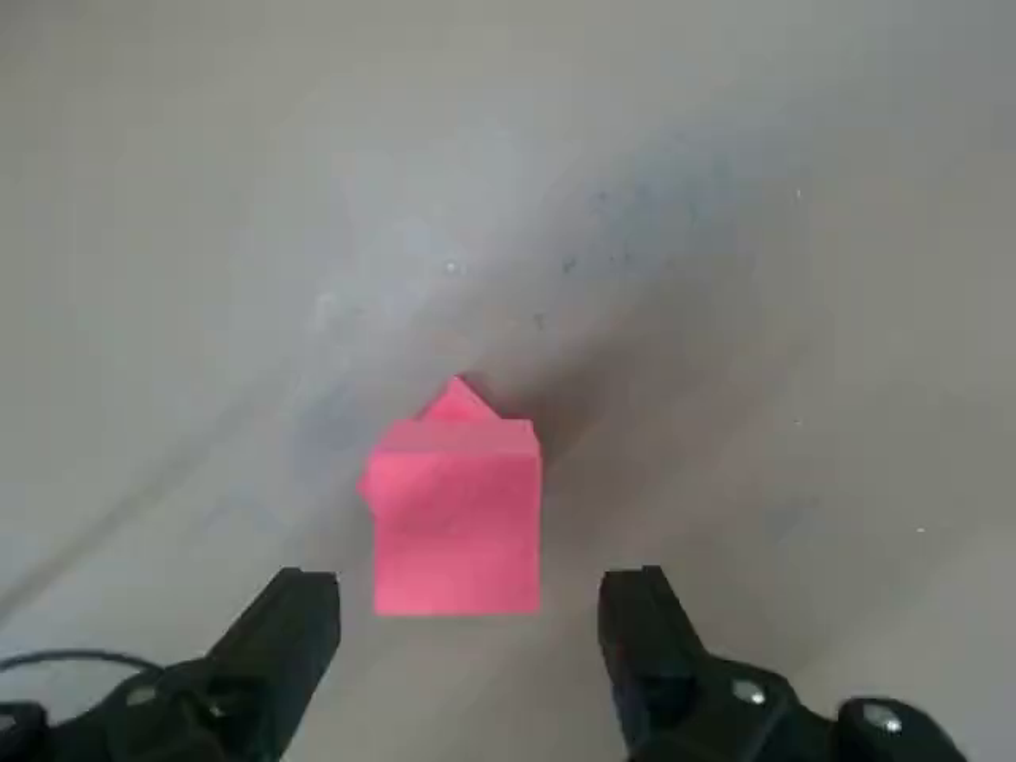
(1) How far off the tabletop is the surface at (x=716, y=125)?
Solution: 0.0 cm
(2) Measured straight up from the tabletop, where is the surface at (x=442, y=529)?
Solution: 12.0 cm
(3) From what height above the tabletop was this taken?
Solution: 32.7 cm
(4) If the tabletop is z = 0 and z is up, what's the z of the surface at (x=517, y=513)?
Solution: 12.1 cm
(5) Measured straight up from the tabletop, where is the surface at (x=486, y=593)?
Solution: 12.1 cm
